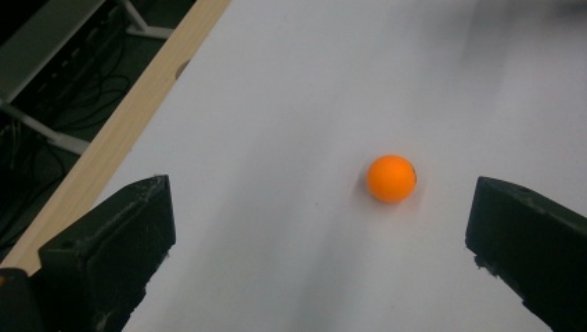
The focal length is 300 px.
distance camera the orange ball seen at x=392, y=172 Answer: Roughly 243 mm.
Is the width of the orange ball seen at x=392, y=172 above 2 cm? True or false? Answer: true
